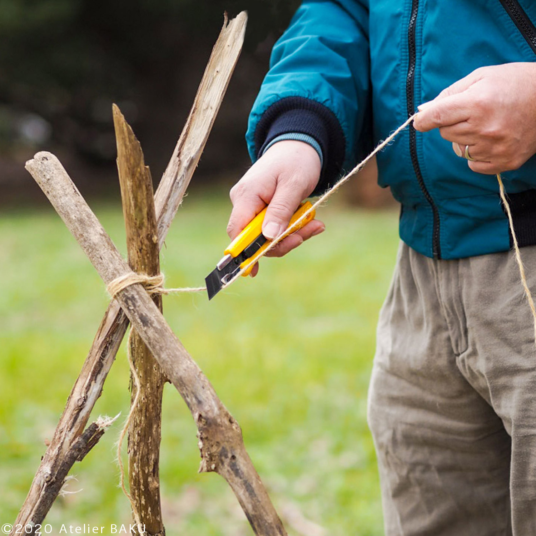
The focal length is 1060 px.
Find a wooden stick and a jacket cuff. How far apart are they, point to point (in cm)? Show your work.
Wooden stick: at (115, 316), depth ≈ 140.8 cm
Jacket cuff: at (309, 126), depth ≈ 147.2 cm
Difference across the image ≈ 36.8 cm
Depth difference = 147.2 − 140.8 = 6.4 cm
Straight-line distance = √(difference across the image² + depth difference²) = √(36.8² + 6.4²) = 37.4 cm
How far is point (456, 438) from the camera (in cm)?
154.2
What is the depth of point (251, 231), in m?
1.385
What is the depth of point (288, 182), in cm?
141.0
